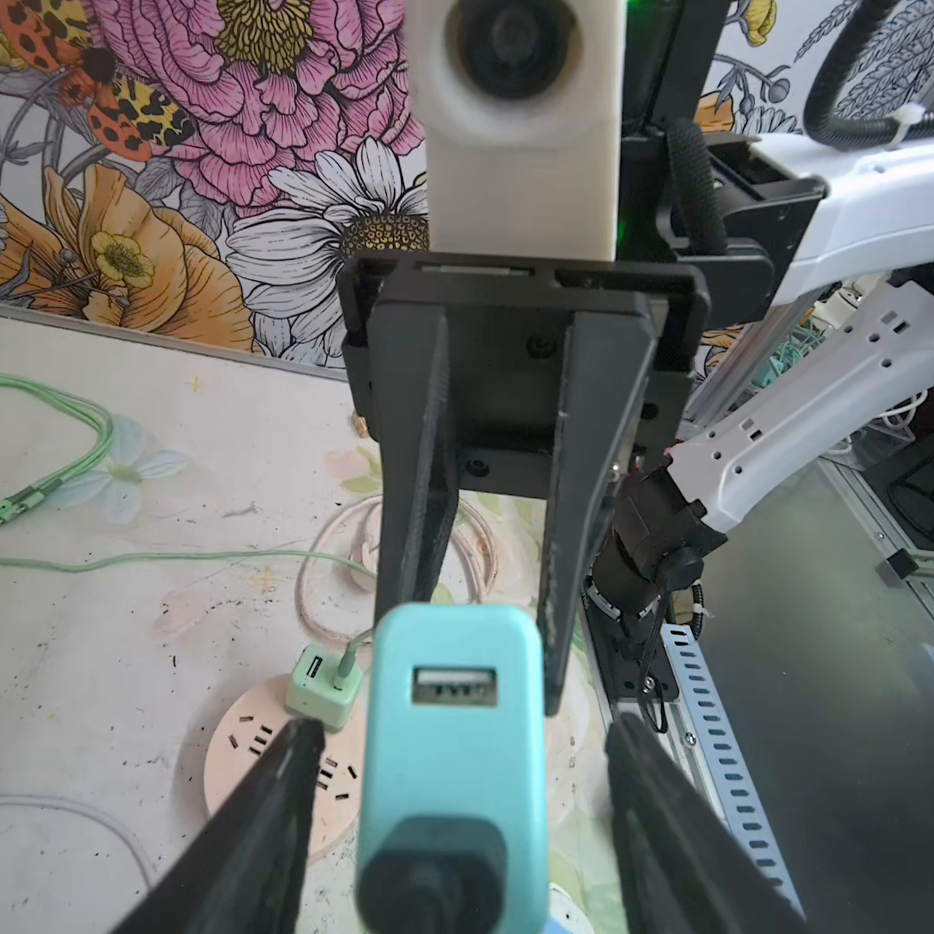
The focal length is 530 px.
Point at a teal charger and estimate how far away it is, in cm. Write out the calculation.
Pixel: (454, 870)
Endpoints: (364, 768), (544, 768)
Apparent span = 544 - 364 = 180 px
Physical span ~ 2.4 cm
Distance from the camera = focal length * physical span / apparent span = 530 * 2.4 / 180 = 7.1 cm
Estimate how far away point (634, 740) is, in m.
0.09
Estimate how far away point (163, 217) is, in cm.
55.3
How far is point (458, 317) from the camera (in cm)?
13.4
